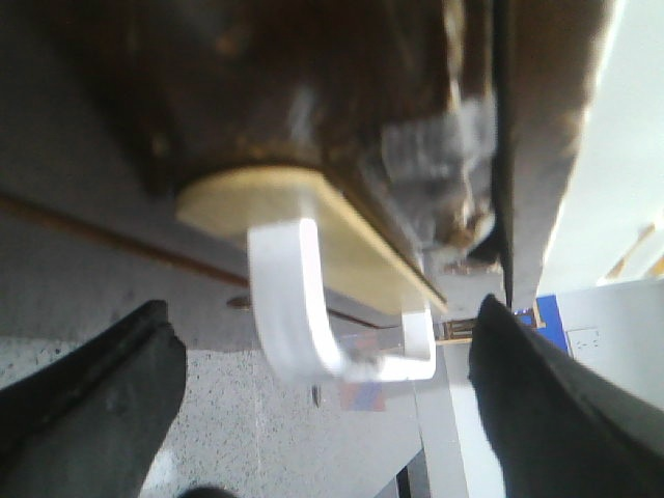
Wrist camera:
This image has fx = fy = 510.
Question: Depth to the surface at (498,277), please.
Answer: 0.221 metres

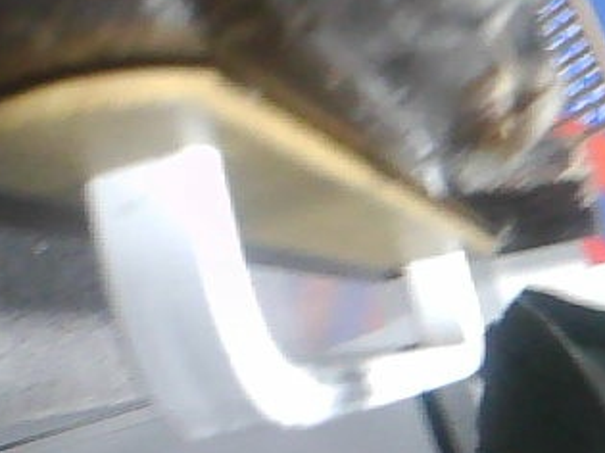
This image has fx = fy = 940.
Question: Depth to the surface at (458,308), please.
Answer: 0.227 metres

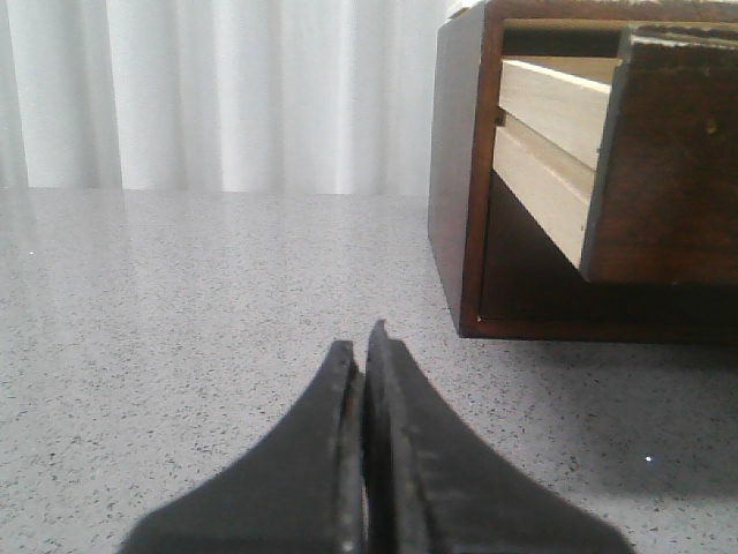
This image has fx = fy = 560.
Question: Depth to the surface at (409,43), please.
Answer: 0.701 metres

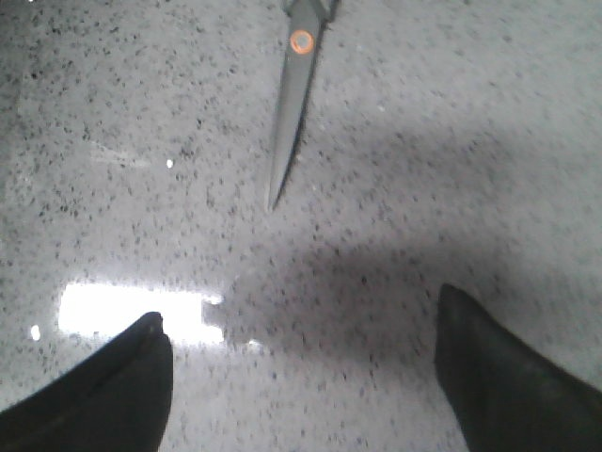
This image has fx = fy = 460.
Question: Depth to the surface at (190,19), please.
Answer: 0.230 metres

